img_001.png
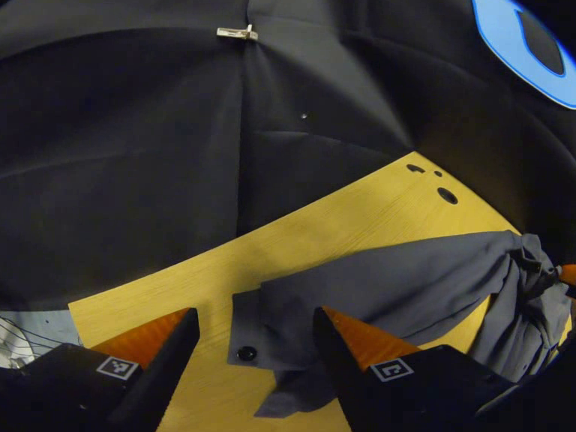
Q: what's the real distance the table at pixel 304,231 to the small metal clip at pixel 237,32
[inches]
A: 19.2 inches
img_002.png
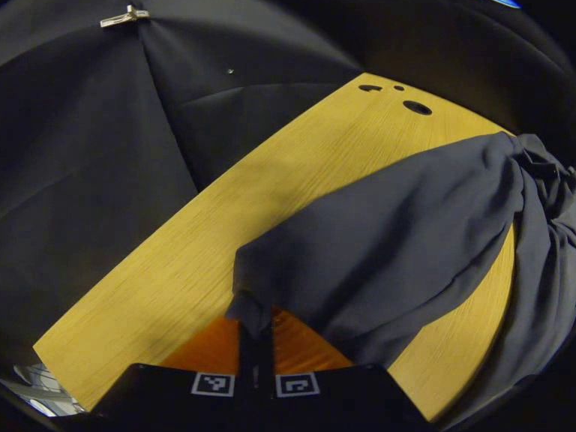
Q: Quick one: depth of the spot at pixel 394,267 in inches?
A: 6.1 inches
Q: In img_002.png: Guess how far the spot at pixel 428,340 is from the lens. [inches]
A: 5.0 inches
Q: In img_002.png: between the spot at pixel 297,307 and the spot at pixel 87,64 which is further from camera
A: The spot at pixel 87,64
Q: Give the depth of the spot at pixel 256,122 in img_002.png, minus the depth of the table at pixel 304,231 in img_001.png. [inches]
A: 7.8 inches
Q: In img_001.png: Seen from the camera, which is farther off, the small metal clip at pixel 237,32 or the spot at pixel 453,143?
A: The spot at pixel 453,143
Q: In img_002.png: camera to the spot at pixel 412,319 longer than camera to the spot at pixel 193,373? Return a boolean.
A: True
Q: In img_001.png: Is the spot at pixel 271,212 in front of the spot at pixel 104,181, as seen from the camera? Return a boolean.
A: False
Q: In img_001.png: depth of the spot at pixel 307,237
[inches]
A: 11.3 inches
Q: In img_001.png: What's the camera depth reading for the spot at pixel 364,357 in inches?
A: 3.5 inches
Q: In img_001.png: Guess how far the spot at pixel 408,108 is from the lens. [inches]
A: 18.4 inches
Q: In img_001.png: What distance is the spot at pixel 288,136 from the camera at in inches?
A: 21.8 inches
